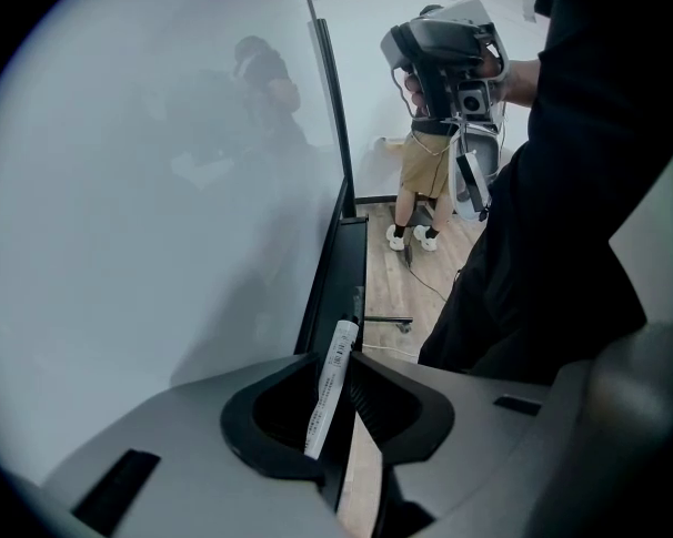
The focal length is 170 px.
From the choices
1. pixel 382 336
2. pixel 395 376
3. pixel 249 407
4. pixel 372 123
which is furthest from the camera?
pixel 372 123

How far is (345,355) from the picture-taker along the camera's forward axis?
10.2 centimetres

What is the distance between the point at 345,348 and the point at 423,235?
149.9 centimetres

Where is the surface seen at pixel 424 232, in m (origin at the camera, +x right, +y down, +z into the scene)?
(0.772, -0.321, 1.357)

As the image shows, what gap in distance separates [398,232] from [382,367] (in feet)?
4.519

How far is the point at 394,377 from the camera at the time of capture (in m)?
0.064

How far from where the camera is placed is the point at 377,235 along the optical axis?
1.512m

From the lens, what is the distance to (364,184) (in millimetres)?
1736

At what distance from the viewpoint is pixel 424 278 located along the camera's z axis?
1.190 meters

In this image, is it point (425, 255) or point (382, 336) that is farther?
point (425, 255)

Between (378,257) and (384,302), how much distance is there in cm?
40.0

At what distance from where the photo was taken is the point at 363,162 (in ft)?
5.087

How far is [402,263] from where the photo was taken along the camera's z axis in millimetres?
1296

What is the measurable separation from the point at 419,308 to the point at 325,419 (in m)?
1.145

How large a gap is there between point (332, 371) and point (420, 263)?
136.3 cm

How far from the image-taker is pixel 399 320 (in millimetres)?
980

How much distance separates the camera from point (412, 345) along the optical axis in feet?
3.033

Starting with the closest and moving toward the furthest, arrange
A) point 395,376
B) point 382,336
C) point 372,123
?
point 395,376 < point 382,336 < point 372,123

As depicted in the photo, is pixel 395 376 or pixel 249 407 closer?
pixel 249 407

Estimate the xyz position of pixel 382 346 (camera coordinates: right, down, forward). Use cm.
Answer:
(28.1, 47.2, 94.6)

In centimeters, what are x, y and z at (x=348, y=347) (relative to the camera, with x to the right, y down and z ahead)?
(0.8, 5.2, 10.4)

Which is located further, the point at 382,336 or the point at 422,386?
the point at 382,336

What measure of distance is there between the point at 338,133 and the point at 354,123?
4.870 feet
